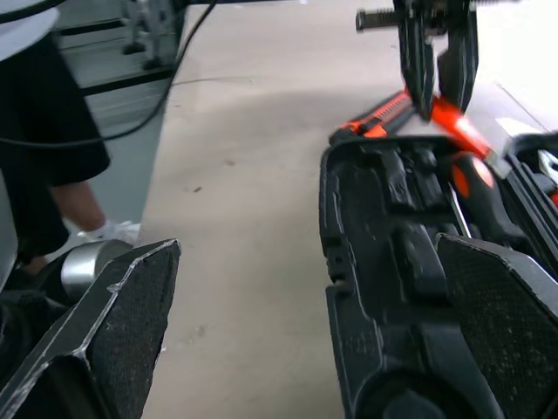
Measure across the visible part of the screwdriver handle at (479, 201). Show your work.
Physical span: about 2.4 cm
Edge pixels: (467, 210), (499, 190)
Apparent span = sqrt((499 - 467)^2 + (210 - 190)^2) = 38 px
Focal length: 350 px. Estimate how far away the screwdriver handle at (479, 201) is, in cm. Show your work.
Depth = focal length * physical span / apparent span = 350 * 2.4 / 38 = 22.1 cm
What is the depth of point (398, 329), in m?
0.186
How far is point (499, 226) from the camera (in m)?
0.208
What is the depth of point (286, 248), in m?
0.242
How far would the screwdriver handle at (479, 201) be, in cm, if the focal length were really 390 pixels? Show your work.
Depth = focal length * physical span / apparent span = 390 * 2.4 / 38 = 24.6 cm
